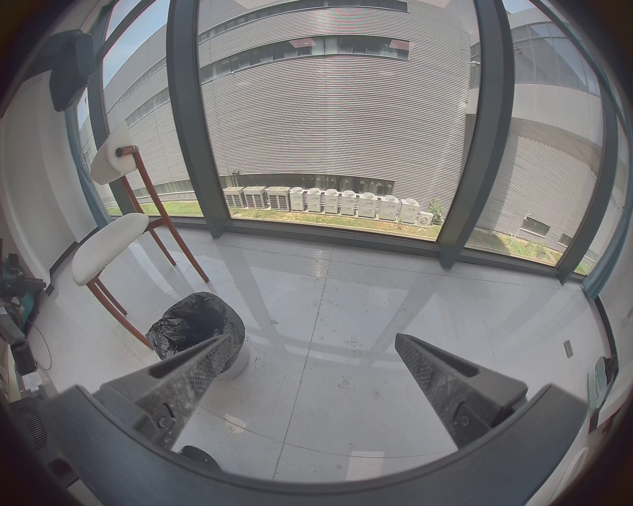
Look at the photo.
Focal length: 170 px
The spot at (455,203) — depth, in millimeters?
691
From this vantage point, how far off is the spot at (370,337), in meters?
0.585
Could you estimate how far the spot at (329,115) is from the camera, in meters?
0.640
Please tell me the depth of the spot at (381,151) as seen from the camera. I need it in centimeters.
69.0
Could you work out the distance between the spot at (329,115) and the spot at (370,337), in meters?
0.946
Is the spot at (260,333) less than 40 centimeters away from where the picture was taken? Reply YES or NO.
NO.
